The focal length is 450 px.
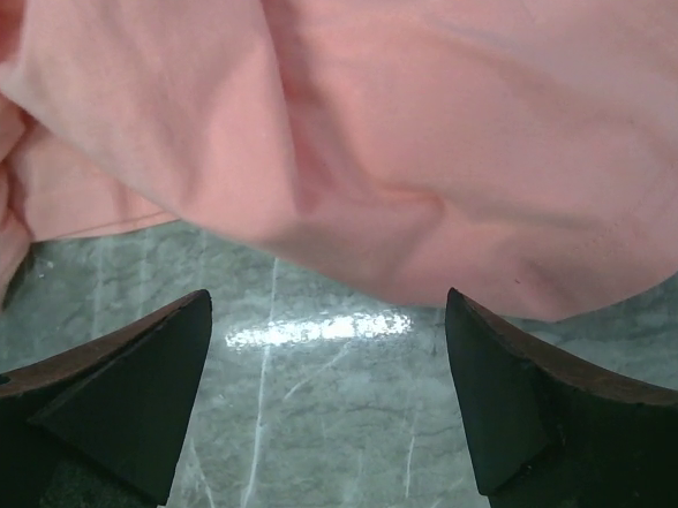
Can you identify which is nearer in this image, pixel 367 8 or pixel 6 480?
pixel 6 480

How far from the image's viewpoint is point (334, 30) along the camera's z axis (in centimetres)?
18.1

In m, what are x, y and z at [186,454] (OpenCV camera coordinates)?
(-0.083, 0.109, 0.246)

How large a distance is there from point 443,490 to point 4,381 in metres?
0.180

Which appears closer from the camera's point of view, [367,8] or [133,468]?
[133,468]

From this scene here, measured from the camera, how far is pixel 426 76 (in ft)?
0.566

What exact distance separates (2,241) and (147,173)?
134 millimetres

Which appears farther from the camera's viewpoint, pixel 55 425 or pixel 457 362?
pixel 457 362

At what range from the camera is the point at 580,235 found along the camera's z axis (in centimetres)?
16.5

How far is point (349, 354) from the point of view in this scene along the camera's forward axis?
0.204 m

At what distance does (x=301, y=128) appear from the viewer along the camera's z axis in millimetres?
173

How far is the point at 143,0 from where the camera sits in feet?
0.501

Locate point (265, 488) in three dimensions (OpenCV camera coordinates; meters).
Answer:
(-0.037, 0.120, 0.233)

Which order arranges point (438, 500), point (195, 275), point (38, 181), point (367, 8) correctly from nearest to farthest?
point (367, 8), point (438, 500), point (195, 275), point (38, 181)

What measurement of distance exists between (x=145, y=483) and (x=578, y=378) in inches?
3.68

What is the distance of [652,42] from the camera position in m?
0.147

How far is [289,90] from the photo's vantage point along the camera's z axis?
0.177 m

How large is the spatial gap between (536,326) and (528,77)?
0.093 metres

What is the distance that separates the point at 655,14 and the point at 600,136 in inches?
1.62

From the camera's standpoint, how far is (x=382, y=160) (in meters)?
0.180

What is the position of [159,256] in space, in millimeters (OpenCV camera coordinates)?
(-91, 1, 229)

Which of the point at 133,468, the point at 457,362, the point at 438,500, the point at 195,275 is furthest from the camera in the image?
the point at 195,275

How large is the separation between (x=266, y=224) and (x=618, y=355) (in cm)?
13.8
